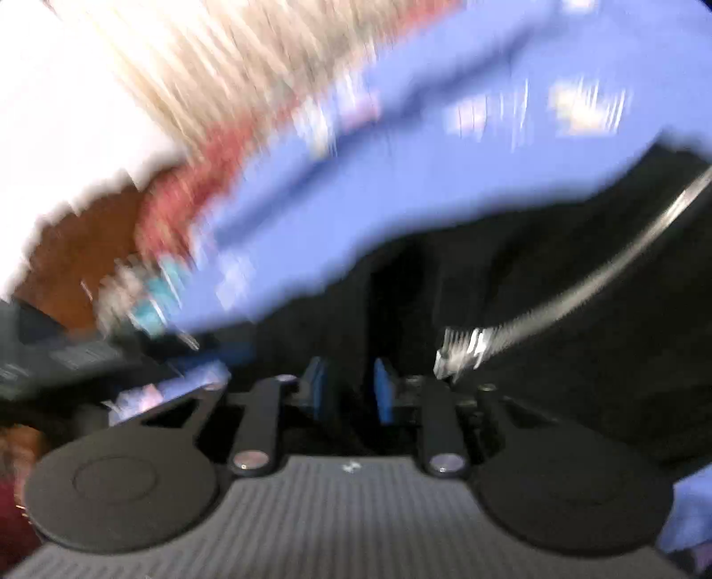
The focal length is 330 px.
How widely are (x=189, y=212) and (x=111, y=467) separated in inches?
43.52

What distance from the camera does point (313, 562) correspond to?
3.3 cm

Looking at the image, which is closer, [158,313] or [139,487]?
[139,487]

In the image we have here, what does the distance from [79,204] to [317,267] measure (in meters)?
1.30

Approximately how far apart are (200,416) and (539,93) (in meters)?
0.36

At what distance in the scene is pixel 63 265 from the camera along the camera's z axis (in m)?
0.89

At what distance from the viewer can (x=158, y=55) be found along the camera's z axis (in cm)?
114.2

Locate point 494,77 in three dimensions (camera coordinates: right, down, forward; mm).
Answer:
(188, -268, 336)

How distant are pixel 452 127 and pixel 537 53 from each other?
0.589 feet

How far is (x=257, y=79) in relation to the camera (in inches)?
48.96

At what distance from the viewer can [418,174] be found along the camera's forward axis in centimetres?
31.0

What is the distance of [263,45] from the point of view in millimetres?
1104

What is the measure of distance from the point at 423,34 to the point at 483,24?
0.11 m

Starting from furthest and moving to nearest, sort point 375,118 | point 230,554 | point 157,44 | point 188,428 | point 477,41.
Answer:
point 157,44 → point 375,118 → point 477,41 → point 188,428 → point 230,554

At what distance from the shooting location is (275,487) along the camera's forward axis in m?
0.05

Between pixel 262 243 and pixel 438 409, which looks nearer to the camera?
pixel 438 409

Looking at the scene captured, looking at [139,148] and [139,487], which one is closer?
[139,487]

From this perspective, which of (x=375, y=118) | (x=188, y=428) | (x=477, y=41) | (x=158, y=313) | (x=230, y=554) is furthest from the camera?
(x=158, y=313)

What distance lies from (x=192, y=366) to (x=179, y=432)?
188mm

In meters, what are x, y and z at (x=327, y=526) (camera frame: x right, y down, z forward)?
(-0.003, 0.036, 0.040)

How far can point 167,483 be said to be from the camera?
0.04 m

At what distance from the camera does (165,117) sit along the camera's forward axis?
1.42m

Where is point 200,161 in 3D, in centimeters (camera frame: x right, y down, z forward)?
(-51.2, -43.0, 101.2)
